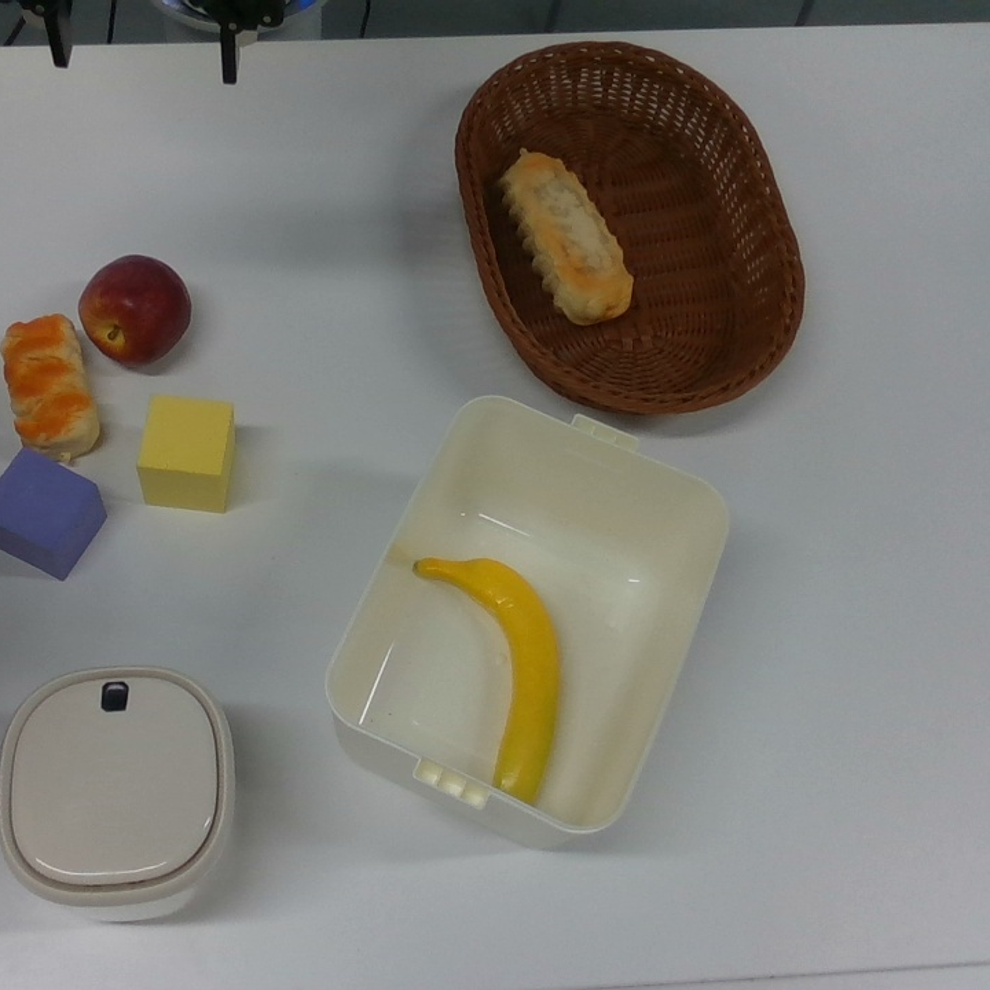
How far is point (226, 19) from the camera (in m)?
0.63
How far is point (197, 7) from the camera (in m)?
0.62
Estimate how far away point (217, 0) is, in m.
0.62
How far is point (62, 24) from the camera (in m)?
0.66
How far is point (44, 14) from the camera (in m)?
0.65
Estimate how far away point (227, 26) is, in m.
0.63
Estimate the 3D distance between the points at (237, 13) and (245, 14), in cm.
0.4
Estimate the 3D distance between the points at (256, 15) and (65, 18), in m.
0.11
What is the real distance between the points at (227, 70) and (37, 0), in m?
0.10
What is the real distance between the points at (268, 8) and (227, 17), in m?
0.02
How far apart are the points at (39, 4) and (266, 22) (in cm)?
11.8
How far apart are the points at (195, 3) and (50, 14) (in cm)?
8.3
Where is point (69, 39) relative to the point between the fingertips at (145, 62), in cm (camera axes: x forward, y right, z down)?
-0.4, -4.1, -1.2
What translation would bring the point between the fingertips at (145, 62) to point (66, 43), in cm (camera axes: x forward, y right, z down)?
-0.7, -4.2, -0.8
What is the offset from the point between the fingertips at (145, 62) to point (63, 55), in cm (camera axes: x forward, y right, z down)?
-0.9, -4.3, -0.1
